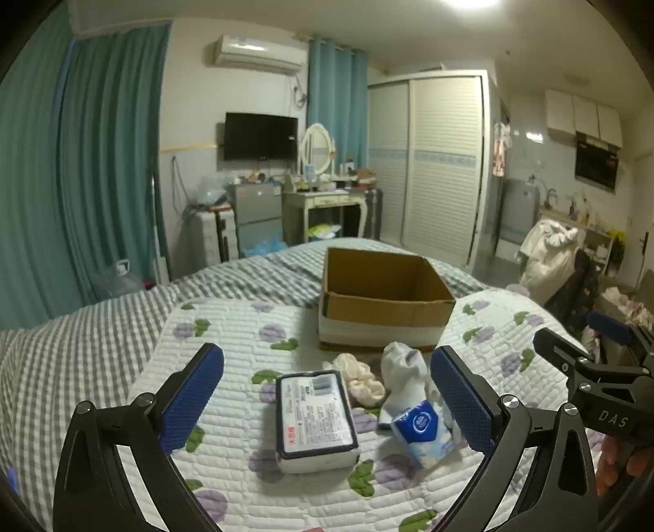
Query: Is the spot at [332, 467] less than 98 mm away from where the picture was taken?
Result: No
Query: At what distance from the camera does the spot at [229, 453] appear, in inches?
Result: 9 in, roughly.
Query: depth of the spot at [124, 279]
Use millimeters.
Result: The camera is 1212 mm from the spot at [124, 279].
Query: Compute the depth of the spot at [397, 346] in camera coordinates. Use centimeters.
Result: Approximately 33 cm.
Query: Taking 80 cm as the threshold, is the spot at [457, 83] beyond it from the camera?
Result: Yes
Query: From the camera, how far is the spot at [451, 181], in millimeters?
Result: 2088 mm from the camera.
